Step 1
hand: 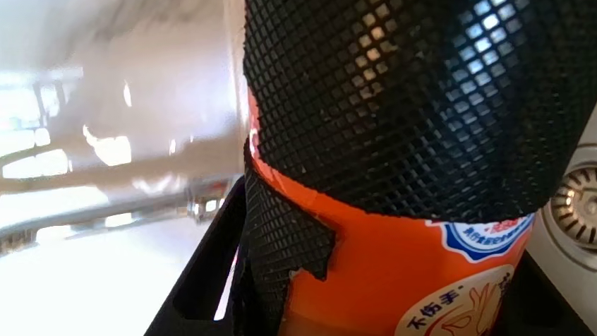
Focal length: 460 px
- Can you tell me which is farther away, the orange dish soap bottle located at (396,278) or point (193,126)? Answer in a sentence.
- Point (193,126) lies farther out.
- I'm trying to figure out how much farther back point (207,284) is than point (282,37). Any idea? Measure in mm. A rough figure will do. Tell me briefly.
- Looks like 29mm.
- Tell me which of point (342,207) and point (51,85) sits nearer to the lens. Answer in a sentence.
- Point (342,207) is the nearer one.
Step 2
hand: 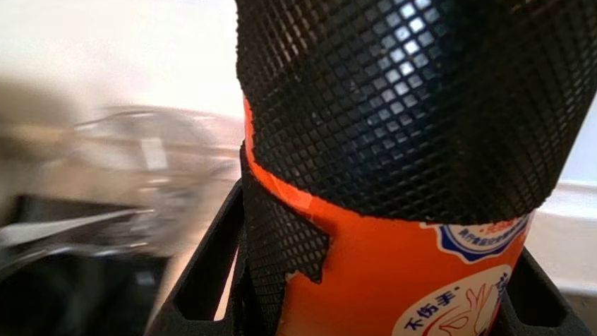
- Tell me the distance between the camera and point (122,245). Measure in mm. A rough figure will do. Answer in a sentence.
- I'd estimate 483mm.
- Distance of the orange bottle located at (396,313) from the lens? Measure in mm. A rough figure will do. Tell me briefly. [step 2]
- Roughly 74mm from the viewpoint.
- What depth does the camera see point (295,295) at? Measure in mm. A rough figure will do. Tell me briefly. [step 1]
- Maybe 80mm.
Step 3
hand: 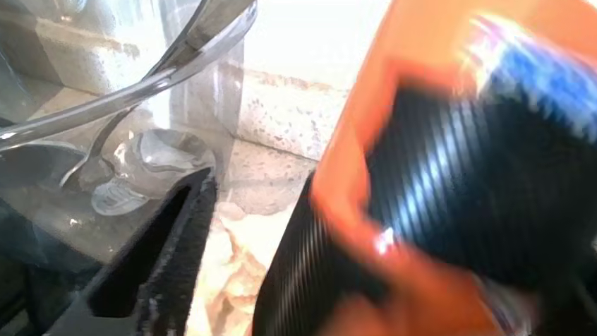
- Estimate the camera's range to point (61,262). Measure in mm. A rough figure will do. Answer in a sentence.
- I'd say 199mm.
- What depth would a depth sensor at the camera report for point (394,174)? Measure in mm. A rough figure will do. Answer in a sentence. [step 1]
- Point (394,174) sits about 63mm away.
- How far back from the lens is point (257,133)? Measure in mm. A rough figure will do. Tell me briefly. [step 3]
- Maybe 266mm.
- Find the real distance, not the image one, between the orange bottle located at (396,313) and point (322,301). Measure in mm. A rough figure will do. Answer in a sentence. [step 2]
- My estimate is 13mm.
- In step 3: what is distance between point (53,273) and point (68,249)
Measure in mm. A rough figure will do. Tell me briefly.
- Estimated: 20mm.
